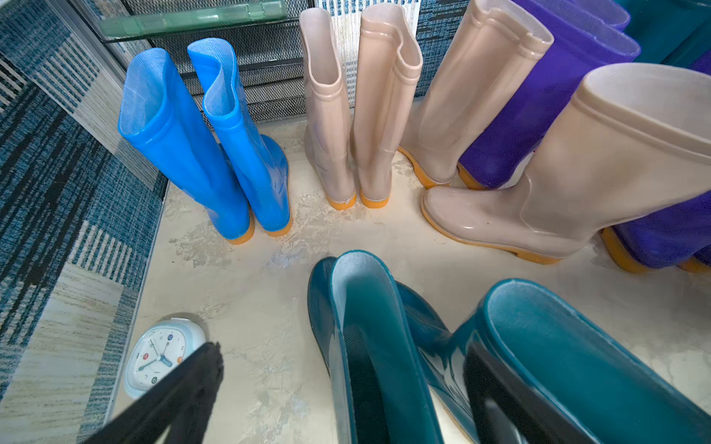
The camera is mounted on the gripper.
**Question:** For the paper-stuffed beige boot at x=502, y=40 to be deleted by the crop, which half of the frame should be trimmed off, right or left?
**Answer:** Right

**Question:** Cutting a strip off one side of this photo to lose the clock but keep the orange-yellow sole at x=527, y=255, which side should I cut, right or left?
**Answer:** Left

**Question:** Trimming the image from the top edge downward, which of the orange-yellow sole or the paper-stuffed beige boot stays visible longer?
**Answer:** The orange-yellow sole

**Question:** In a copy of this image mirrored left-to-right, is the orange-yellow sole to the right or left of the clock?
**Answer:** Left

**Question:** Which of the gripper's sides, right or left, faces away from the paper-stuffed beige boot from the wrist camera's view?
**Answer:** Left

